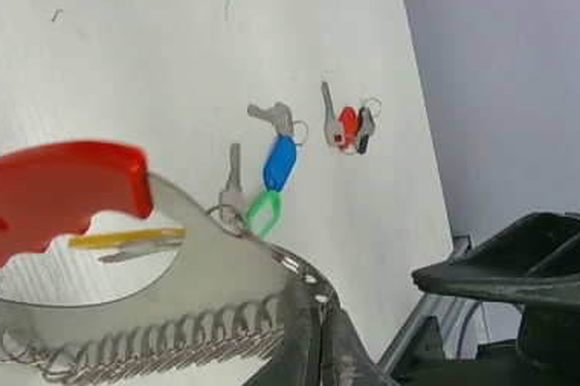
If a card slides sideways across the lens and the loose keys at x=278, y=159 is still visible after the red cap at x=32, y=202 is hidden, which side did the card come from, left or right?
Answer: Left.
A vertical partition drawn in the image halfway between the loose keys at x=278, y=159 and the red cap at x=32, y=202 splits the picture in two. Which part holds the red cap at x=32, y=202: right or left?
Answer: Left.
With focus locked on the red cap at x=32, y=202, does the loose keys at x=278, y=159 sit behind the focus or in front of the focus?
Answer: Behind the focus.
